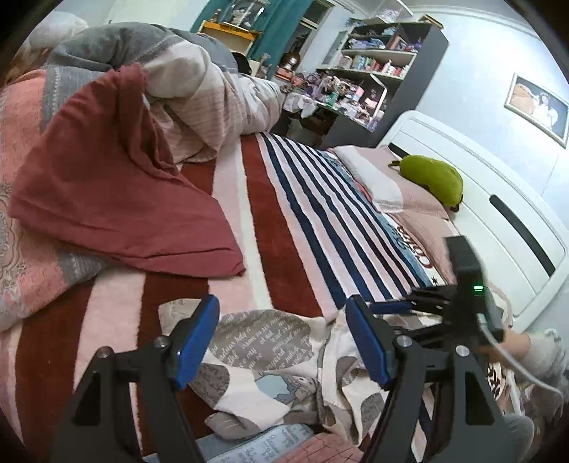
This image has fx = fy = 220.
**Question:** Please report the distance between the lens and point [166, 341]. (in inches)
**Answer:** 2.8 in

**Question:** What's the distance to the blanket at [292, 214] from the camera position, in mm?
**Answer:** 470 mm

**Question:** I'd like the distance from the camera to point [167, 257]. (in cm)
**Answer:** 22.0 cm

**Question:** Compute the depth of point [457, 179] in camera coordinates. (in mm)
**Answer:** 780 mm

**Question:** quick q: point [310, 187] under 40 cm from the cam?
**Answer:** Nope

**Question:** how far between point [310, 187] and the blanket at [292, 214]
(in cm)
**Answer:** 23.3 cm

